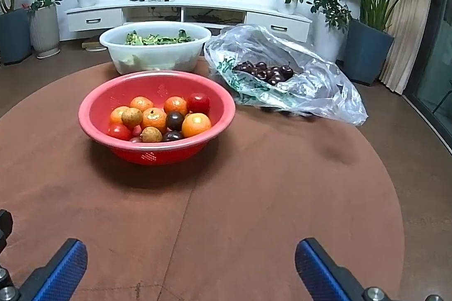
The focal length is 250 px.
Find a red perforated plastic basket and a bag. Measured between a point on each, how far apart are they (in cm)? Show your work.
Red perforated plastic basket: pixel (153, 85), depth ≈ 37.5 cm
Bag: pixel (319, 89), depth ≈ 35.9 cm
Gap in the image plane ≈ 26.5 cm
Depth gap = 37.5 − 35.9 = 1.6 cm
Distance = √(gap in the image plane² + depth gap²) = √(26.5² + 1.6²) = 26.5 cm
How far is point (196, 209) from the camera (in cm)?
25.8
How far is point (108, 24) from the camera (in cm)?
175.7
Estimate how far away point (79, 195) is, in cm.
26.2
